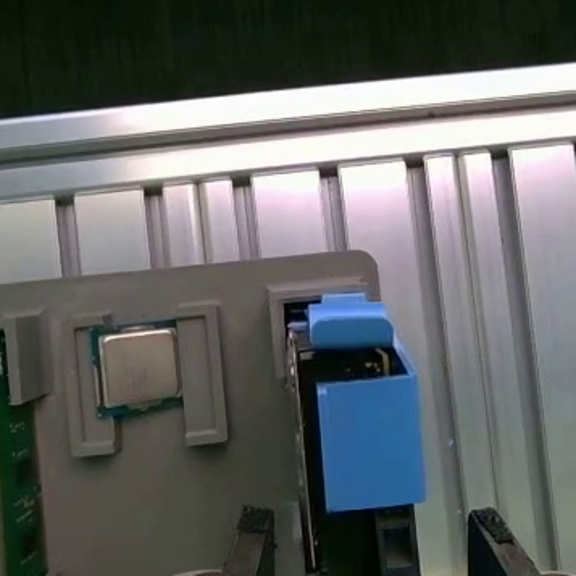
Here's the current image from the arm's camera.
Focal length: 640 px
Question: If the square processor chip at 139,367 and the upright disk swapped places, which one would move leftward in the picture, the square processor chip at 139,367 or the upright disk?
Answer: The upright disk

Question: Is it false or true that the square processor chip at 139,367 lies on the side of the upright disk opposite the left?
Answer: False

